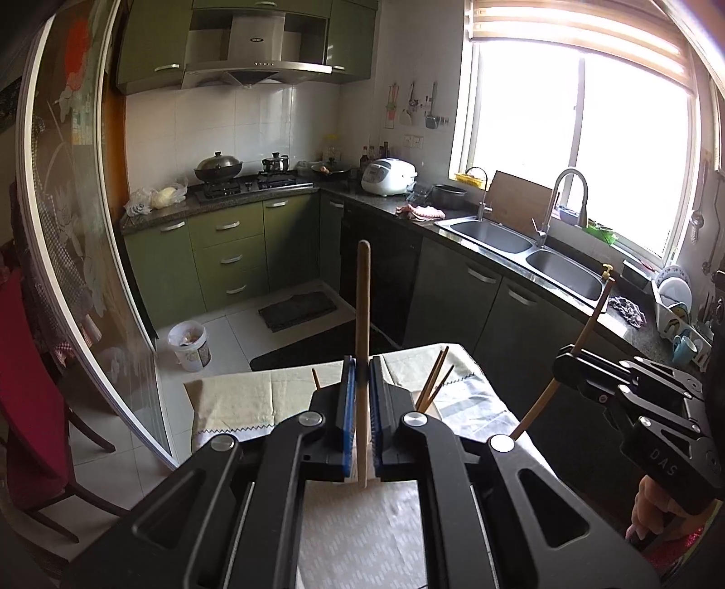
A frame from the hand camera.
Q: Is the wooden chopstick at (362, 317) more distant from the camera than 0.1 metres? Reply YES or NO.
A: YES
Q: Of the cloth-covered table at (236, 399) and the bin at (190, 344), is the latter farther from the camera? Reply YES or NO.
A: YES
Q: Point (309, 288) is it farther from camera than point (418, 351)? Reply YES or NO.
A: YES
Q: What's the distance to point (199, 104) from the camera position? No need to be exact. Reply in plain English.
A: Its depth is about 1.3 metres.
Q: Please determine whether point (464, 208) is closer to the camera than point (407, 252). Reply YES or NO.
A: NO
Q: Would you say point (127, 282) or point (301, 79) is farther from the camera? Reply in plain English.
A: Point (301, 79) is more distant.
